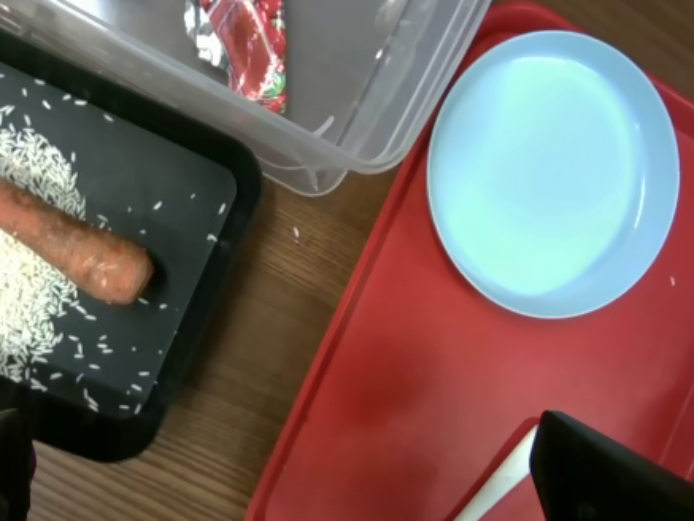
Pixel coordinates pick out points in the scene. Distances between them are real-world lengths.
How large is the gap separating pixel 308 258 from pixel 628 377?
25.3cm

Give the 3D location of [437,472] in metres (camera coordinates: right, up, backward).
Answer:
(0.060, -0.143, -0.358)

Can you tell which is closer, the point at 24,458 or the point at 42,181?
the point at 24,458

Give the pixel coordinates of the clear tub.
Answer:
(381, 86)

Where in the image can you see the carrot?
(32,221)

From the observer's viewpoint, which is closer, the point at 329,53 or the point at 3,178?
the point at 3,178

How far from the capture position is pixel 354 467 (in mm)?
340

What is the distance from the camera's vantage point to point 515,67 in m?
0.352

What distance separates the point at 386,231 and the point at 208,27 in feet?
0.532

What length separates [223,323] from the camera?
12.24 inches

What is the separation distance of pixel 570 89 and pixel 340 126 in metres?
0.166

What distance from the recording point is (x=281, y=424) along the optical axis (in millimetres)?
326

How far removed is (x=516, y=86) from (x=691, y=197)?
163 mm

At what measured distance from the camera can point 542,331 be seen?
0.375m

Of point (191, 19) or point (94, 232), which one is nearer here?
point (94, 232)

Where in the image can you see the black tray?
(181,372)

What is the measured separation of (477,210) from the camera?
13.82 inches

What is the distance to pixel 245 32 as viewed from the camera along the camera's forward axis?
289 millimetres

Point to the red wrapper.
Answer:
(246, 26)

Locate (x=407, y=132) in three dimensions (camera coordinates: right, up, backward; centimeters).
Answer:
(2.6, 5.7, -23.2)

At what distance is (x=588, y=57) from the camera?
359 mm
